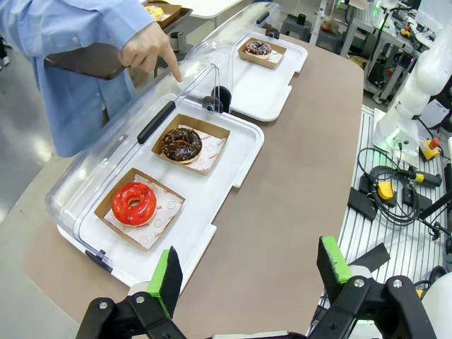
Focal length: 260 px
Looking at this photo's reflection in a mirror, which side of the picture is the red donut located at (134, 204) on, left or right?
right
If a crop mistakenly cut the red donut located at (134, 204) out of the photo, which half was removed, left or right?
left
